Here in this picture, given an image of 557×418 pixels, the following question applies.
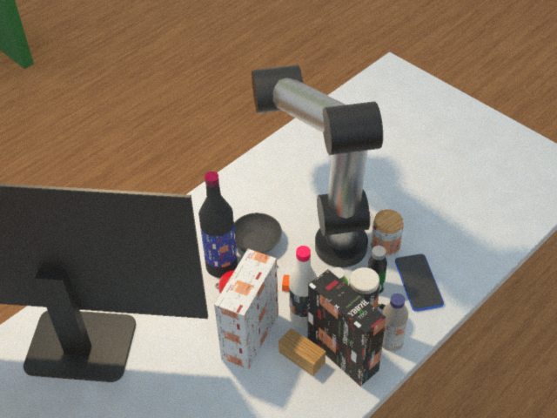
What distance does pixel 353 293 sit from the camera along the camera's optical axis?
5.464 feet

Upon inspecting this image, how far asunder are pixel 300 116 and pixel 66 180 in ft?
5.001

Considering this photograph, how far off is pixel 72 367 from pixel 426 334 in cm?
76.8

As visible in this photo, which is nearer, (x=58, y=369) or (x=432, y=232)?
(x=58, y=369)

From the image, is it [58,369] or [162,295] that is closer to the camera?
[162,295]

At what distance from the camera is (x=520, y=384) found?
8.008 feet

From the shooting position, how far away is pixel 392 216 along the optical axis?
1.934 m

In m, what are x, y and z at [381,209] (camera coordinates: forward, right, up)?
(2.017, 0.249, -0.001)

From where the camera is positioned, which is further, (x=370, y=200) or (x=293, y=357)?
(x=370, y=200)

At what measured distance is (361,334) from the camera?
1.618m

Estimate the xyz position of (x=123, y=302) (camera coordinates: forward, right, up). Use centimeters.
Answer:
(168.3, -31.3, -18.9)

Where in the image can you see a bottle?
(217, 230)

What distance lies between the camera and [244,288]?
5.494ft

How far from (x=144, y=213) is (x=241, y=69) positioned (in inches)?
81.07

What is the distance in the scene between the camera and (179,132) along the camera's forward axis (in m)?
3.193

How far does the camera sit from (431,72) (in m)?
3.405

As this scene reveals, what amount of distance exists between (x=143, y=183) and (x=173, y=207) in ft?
5.245

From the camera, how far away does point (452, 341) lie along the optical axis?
254.3 centimetres
